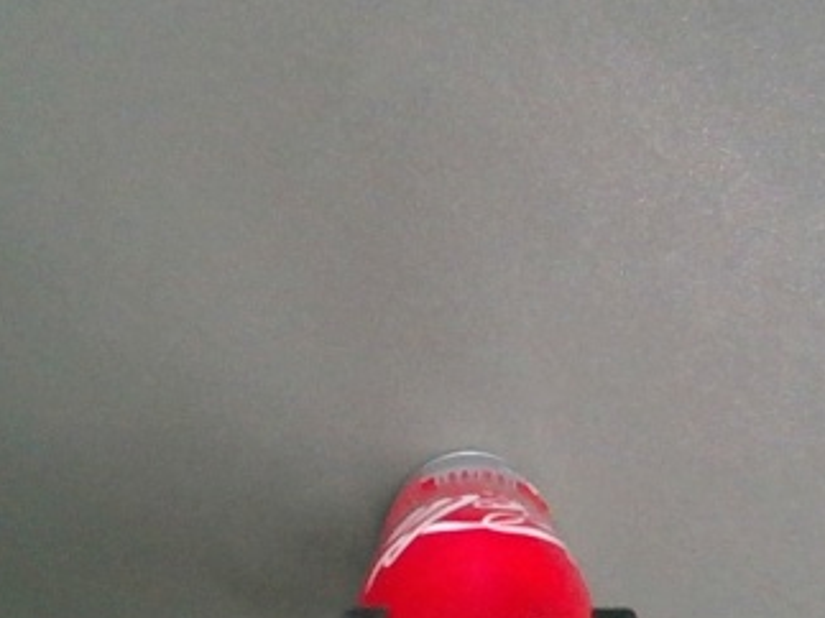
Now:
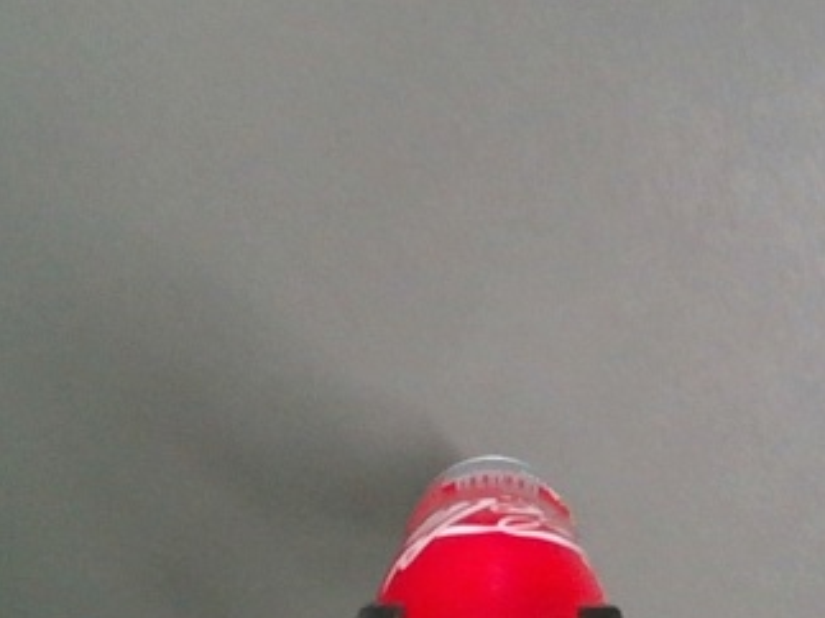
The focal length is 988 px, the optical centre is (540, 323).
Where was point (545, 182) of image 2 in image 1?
out of view
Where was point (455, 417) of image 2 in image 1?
[334, 183]
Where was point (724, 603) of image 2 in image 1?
[696, 422]
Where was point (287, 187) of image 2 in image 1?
out of view
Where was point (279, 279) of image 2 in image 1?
[86, 0]
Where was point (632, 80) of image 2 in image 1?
out of view
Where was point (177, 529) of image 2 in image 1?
out of view
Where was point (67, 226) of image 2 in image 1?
out of view
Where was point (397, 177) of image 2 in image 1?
out of view
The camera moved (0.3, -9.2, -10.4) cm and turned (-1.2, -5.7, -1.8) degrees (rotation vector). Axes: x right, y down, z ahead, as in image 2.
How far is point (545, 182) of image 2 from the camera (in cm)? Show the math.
In image 1: out of view, so can't triangulate
Depth by eye ≈ 41.7 cm
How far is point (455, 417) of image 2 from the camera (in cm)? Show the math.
In image 1: (334, 183)
Lens distortion: small
Corrected for the turn = (334, 183) rotated by (1.2, 5.7, 1.8) degrees = (439, 159)
Parallax in y = 159 - 417 = -258 px
Pixels from centre = 159 - 323 = -164 px
Depth = (focal length * move down - pixels from centre * move ahead) / parallax = (988 * (-9.2) - (-164) * (-10.4)) / (-258) = (-9089.6 - 1705.6) / (-258) = -10795.2 / (-258) = 41.8 cm
